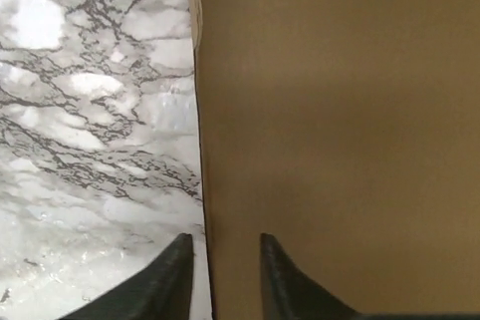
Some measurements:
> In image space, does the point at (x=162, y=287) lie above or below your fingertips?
In the camera image, the point at (x=162, y=287) is below the fingertips.
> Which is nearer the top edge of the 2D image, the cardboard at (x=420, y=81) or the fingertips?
The cardboard at (x=420, y=81) is nearer the top of the 2D image than the fingertips.
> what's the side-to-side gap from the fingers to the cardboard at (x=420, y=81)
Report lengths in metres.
0.087 metres to the right to line up with the cardboard at (x=420, y=81).
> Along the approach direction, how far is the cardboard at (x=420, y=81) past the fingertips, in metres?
0.080 metres.
